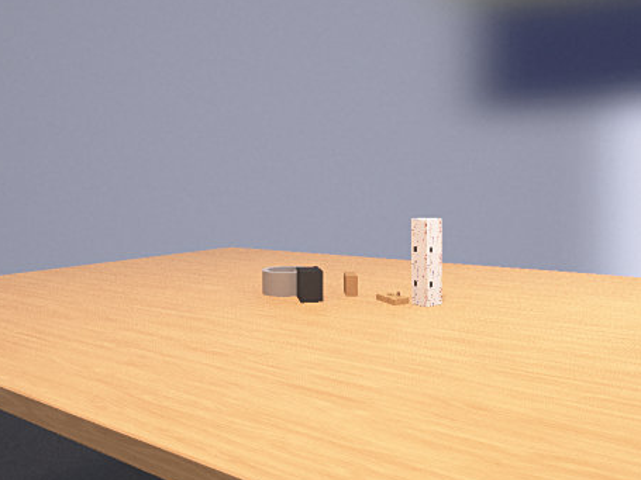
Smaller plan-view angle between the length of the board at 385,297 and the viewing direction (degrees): 25
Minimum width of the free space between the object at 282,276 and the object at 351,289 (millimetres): 67
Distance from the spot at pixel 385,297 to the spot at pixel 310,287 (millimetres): 140
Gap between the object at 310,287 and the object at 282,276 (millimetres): 11
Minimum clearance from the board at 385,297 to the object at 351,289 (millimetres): 54
